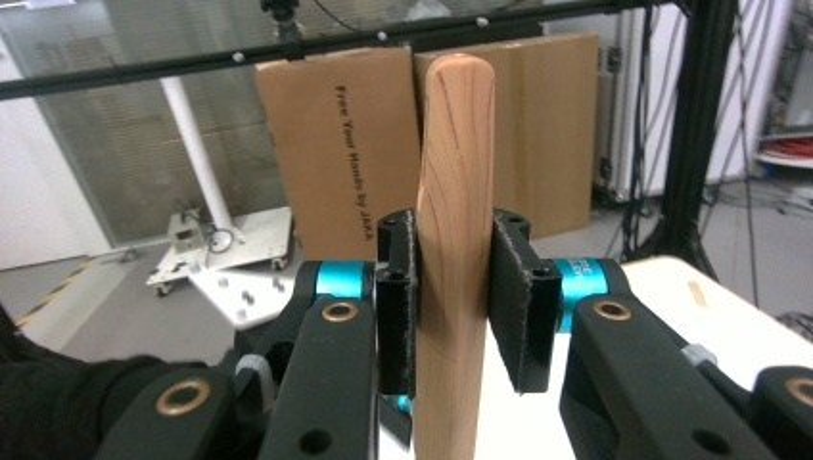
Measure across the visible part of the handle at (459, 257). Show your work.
Physical span ≈ 1.5 cm
Endpoints: (423, 256), (488, 258)
Span in the image = √((488 − 423)² + (258 − 256)²) = 65 px
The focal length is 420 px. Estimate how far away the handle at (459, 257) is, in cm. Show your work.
Depth = focal length × physical span / span in the image = 420 × 1.5 / 65 = 9.7 cm
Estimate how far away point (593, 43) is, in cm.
173.0
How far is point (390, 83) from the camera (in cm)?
172.5
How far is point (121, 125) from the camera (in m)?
2.239
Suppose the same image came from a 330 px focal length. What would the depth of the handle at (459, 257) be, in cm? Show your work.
Depth = focal length × physical span / span in the image = 330 × 1.5 / 65 = 7.6 cm
